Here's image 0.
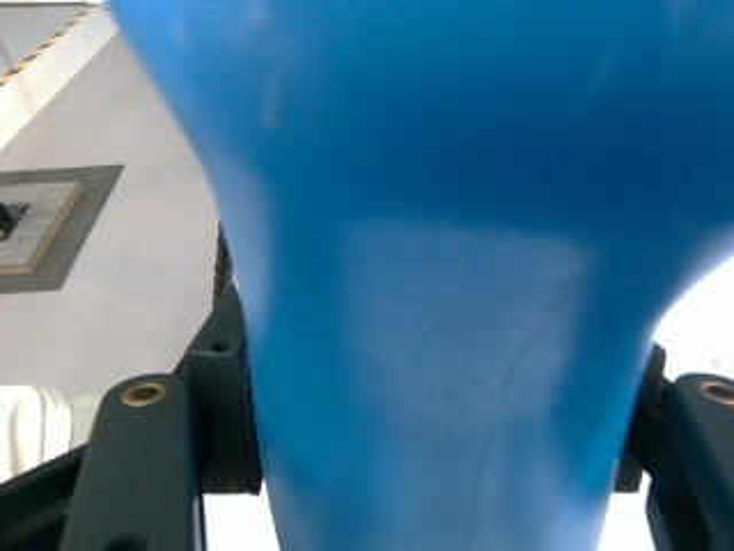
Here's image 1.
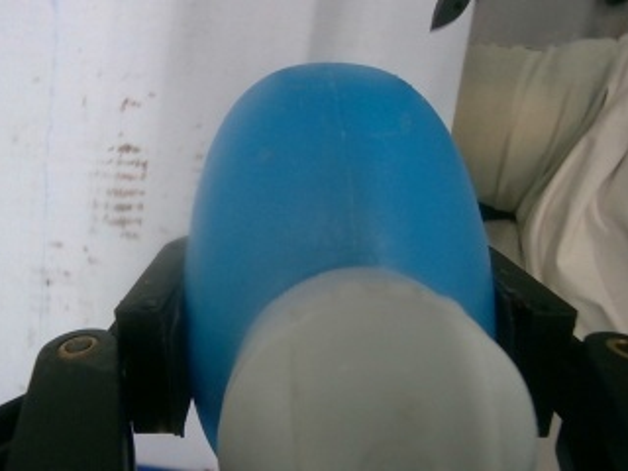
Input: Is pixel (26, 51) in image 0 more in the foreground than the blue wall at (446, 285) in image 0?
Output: no
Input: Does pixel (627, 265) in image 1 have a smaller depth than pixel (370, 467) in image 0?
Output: no
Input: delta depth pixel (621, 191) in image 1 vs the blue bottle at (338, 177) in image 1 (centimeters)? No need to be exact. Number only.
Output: 32
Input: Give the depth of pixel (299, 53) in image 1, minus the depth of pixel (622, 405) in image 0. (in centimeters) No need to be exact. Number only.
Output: 25
